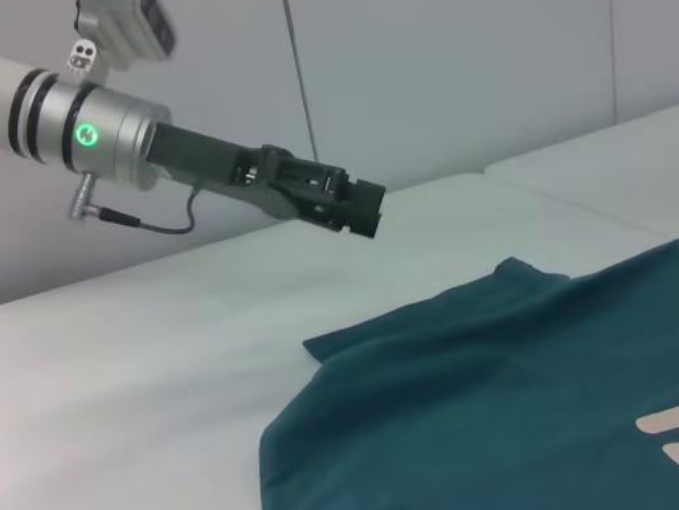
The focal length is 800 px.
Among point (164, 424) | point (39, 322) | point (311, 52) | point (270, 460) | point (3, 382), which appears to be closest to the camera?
point (270, 460)

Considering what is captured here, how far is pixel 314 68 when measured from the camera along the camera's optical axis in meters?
0.854

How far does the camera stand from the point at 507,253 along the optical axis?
2.202ft

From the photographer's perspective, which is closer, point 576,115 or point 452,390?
point 452,390

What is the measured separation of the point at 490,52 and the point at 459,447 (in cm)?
59.9

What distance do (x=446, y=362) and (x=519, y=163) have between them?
1.516 feet

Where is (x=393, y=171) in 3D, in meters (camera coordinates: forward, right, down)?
(0.918, 0.062, -0.096)

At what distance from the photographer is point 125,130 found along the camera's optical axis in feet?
1.598

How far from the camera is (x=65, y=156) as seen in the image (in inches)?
19.45

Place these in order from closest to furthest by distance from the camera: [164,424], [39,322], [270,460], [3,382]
[270,460]
[164,424]
[3,382]
[39,322]

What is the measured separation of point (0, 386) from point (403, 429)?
13.07 inches

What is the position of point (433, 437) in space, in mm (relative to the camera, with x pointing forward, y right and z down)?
(437, 52, 100)

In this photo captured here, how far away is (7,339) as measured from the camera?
0.699 metres

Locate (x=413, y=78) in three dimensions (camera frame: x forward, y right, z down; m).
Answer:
(0.892, 0.082, -0.196)

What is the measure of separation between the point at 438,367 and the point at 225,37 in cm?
46.4

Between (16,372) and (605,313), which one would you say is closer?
(605,313)

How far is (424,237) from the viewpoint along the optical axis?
0.743 meters

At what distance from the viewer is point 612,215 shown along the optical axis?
2.318ft

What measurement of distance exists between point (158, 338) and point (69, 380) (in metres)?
0.074

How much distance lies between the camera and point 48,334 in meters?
0.692

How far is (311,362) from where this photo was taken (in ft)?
1.843

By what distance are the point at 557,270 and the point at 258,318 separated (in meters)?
0.240

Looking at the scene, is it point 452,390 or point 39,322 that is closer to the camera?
point 452,390
